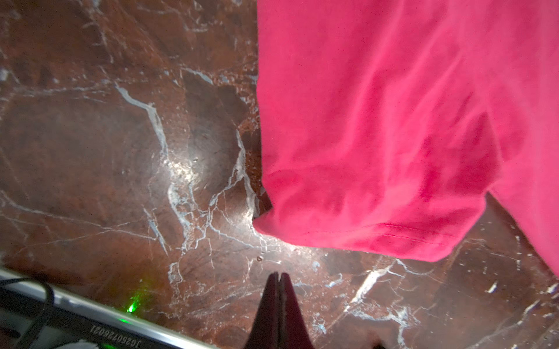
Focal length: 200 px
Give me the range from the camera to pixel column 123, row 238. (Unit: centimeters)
12.4
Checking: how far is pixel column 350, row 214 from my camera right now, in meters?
0.132
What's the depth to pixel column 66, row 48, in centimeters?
9.3
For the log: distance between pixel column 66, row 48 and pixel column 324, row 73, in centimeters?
12.8
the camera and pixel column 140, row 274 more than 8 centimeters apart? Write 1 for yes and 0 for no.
1
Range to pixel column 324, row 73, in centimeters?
11.2
